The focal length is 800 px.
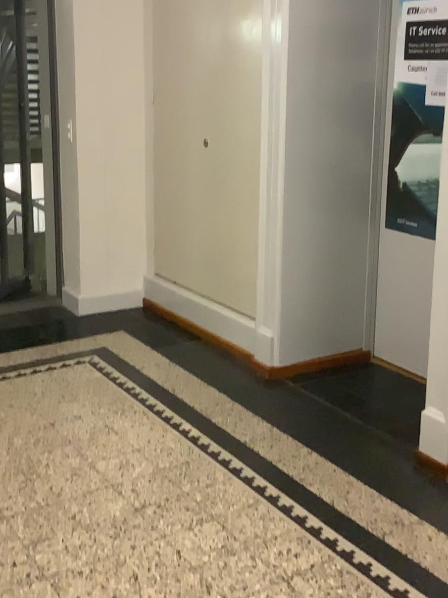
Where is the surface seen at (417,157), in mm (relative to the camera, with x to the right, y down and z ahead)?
(964, -701, 3925)

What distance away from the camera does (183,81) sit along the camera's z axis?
4.60 m

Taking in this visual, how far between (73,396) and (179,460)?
826mm

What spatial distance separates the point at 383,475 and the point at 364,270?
4.85 feet

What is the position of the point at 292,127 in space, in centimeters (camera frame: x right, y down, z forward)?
(33, -82, 380)

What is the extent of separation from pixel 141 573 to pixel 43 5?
11.7 ft

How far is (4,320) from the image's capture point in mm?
4861

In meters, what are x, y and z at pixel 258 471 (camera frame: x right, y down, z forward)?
(0.14, 0.66, 3.18)

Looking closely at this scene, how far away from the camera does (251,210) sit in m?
4.07

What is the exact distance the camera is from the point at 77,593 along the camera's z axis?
8.12 feet

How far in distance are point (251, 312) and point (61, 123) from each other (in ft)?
5.58

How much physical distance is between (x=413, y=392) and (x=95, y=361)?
165 centimetres

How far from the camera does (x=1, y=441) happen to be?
3.40 meters

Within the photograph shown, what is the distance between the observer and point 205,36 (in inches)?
169

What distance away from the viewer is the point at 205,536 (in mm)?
2767

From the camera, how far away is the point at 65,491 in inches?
119

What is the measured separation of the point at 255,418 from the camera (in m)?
3.64
